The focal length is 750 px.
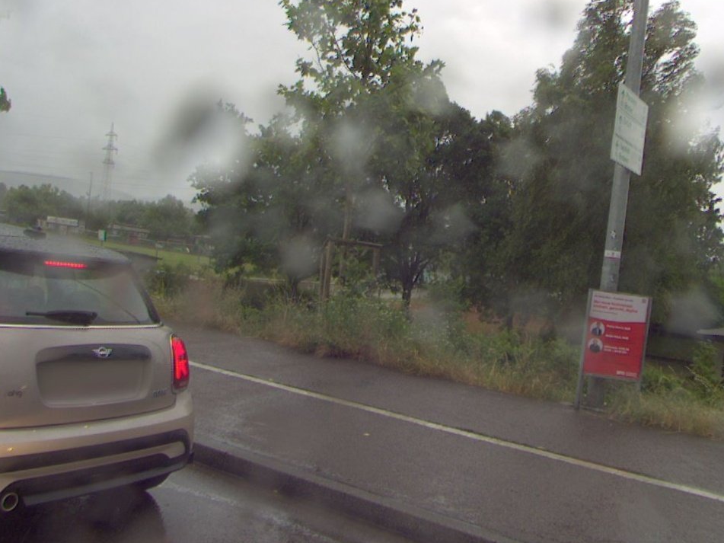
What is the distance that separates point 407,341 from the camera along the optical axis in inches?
379

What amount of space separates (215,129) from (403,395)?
3984cm

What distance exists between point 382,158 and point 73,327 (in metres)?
7.89

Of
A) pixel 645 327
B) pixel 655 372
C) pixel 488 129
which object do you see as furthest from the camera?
pixel 488 129

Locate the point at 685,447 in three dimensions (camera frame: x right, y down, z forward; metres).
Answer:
(2.99, 1.56, 6.84)

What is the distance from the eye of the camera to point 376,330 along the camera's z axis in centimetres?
961

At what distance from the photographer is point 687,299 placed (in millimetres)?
48318

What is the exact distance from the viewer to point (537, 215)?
32197 millimetres

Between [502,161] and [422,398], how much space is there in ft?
106

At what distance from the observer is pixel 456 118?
40.4m

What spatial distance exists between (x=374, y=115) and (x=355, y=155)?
825mm

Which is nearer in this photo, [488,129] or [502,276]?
[502,276]

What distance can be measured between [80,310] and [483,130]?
123ft

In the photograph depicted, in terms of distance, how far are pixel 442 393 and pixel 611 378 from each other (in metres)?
1.80

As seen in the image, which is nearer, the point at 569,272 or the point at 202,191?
the point at 569,272

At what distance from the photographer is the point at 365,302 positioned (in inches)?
438

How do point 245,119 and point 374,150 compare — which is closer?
point 374,150

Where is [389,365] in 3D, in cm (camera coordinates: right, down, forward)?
(35, 111, 933)

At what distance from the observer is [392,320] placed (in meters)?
9.85

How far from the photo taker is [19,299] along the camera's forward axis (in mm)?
4281

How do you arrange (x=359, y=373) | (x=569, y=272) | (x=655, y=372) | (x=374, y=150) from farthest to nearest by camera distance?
(x=569, y=272) → (x=374, y=150) → (x=655, y=372) → (x=359, y=373)

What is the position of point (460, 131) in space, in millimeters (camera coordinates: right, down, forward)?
(5634, -7682, 42570)

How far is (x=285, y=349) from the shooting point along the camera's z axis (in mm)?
9697
